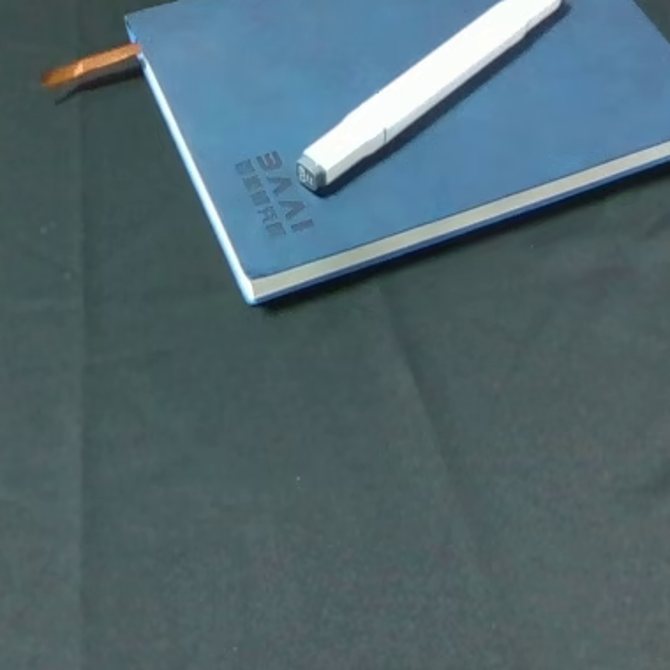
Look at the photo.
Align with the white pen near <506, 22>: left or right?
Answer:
right
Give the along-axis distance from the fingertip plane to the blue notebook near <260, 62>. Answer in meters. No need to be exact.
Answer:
0.35
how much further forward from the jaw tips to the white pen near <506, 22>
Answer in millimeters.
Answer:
347
